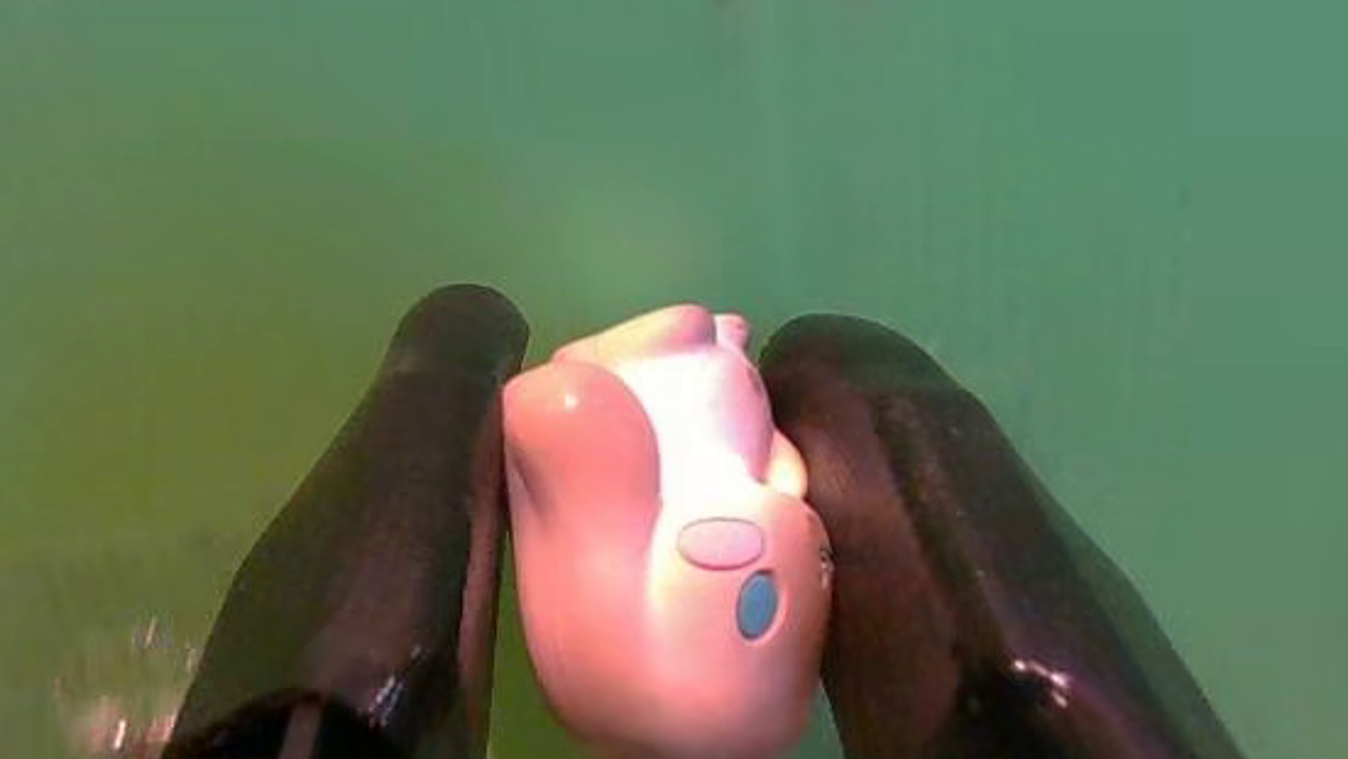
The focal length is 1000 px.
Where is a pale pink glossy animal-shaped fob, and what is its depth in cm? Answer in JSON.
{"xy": [671, 544], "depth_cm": 7.4}
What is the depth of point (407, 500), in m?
0.07
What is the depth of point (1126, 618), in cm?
6.0
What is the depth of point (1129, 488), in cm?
12.1
